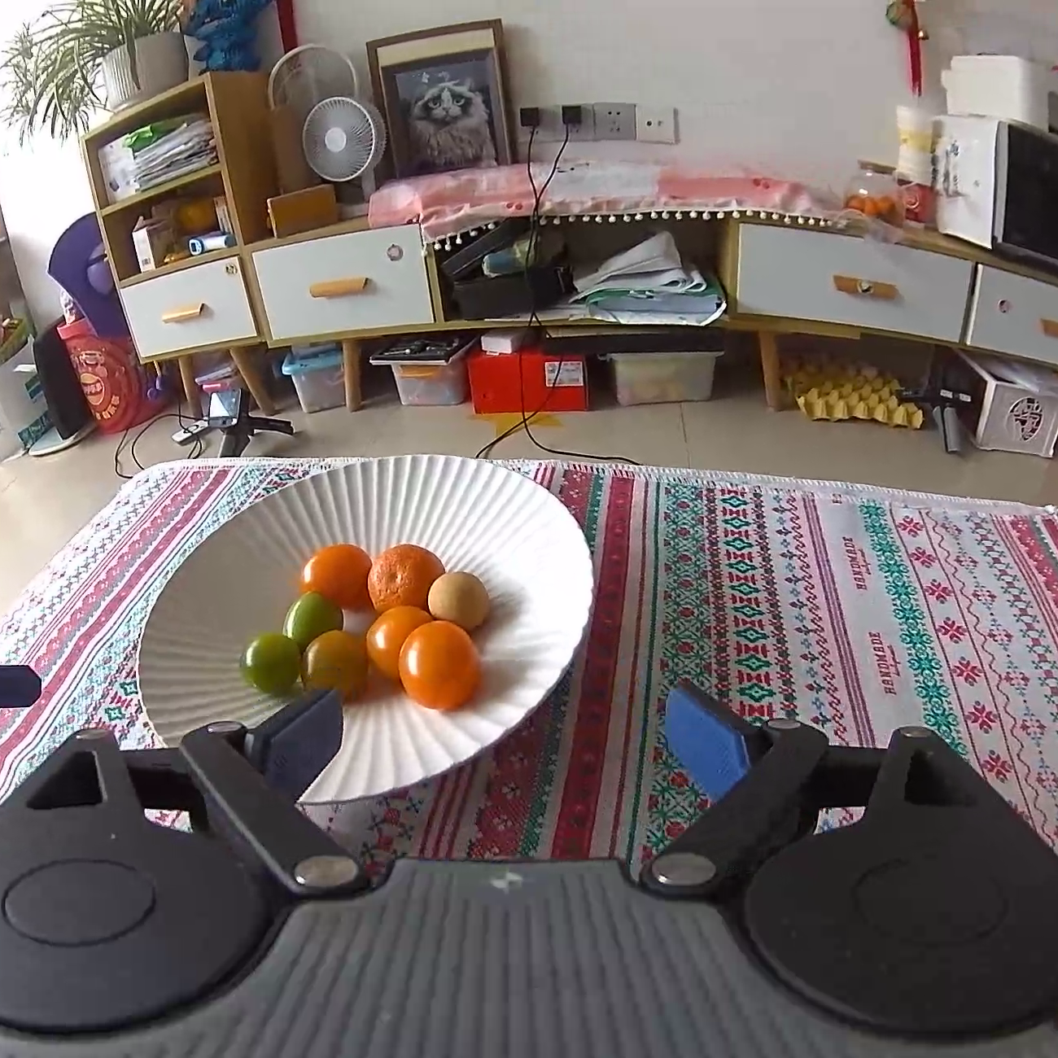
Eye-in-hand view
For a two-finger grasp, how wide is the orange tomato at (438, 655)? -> ~2.9 centimeters
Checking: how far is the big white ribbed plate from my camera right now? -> ~29.9 centimeters
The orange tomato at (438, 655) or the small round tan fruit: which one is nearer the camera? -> the orange tomato
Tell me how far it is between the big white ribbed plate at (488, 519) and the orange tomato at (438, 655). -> ~10.1 centimeters
